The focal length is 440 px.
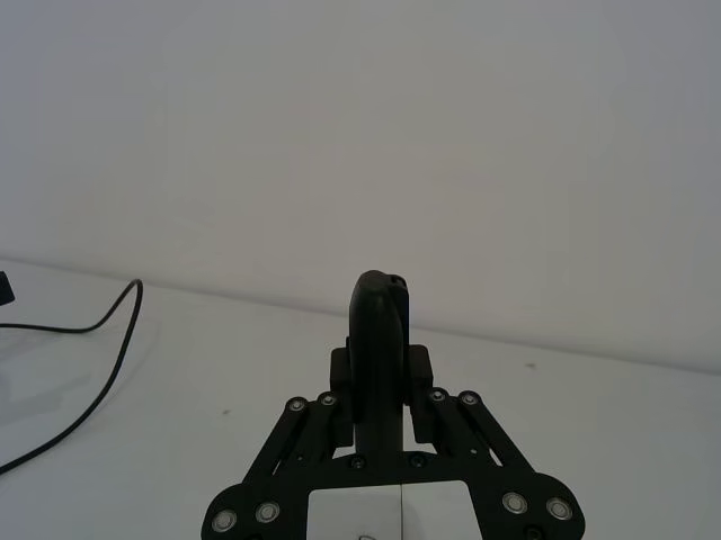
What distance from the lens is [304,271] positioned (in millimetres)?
496

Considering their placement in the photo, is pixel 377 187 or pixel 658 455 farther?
pixel 377 187

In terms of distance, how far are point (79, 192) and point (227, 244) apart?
204 millimetres

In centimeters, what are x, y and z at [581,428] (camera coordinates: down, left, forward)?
(11.7, -16.2, 32.6)

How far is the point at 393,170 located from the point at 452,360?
7.25 inches

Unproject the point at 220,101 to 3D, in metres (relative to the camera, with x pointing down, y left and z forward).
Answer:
(-0.168, 0.142, 0.440)

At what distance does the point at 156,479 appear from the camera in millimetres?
270

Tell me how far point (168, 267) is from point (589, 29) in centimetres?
50.1

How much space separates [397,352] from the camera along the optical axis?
6.04 inches

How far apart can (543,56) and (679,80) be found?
0.101 m

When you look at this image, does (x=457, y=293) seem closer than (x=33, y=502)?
No

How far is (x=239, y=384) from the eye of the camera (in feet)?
1.126

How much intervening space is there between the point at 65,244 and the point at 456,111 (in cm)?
52.5

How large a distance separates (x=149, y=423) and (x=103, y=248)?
1.148 feet

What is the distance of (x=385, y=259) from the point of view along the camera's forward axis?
0.463 metres

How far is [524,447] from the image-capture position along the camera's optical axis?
1.010 feet

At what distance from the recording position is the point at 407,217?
1.438 ft

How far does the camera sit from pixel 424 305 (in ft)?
1.551

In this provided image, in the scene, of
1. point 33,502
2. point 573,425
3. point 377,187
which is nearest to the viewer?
point 33,502

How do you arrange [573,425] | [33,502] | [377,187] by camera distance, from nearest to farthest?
[33,502] < [573,425] < [377,187]

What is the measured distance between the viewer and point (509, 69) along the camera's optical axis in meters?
0.359

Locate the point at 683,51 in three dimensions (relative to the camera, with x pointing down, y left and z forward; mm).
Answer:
(-162, -237, 325)

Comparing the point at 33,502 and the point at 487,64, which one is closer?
the point at 33,502
